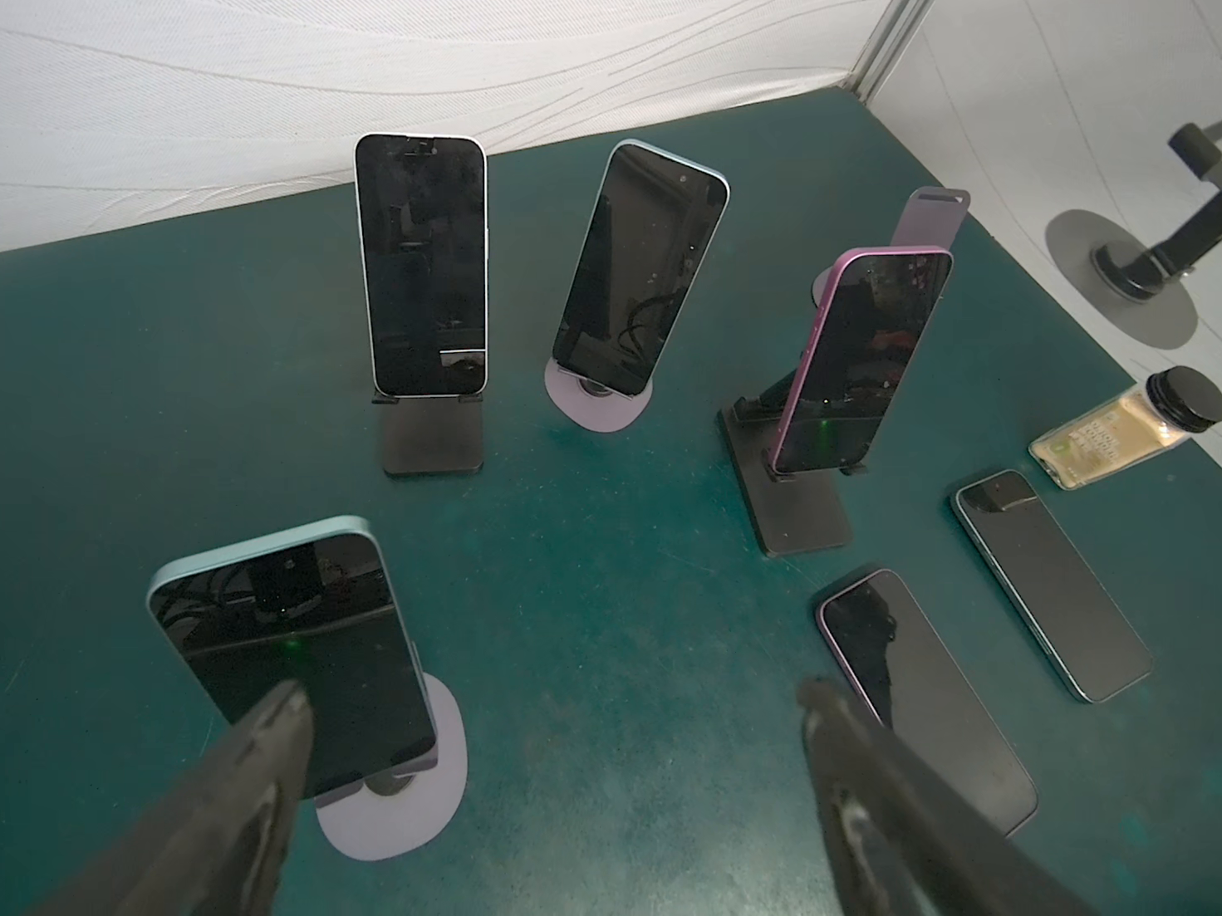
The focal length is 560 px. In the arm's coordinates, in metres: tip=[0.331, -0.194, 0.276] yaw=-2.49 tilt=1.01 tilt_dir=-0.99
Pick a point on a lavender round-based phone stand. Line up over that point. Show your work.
Lavender round-based phone stand: at (404, 817)
Where the gripper would land: (494, 749)
Gap right in the picture ≈ -0.047 m
Gap up in the picture ≈ -0.029 m
Picture right, in the arm's axes = (cos(yaw), sin(yaw)) = (cos(-2.49), sin(-2.49)) = (-0.795, -0.606)
Picture up, in the arm's axes = (-sin(yaw), cos(yaw)) = (0.606, -0.795)
Move = gap right × picture right + gap up × picture up = -0.047 × (-0.795, -0.606) + (-0.029) × (0.606, -0.795) = (0.020, 0.052) m
New position = tip + move = (0.331, -0.194) + (0.020, 0.052) = (0.351, -0.142) m
Length of the move = √(0.020² + 0.052²) = 0.056 m
Lined up to begin with (within 0.02 m)? 0.056 ≥ 0.02, so no
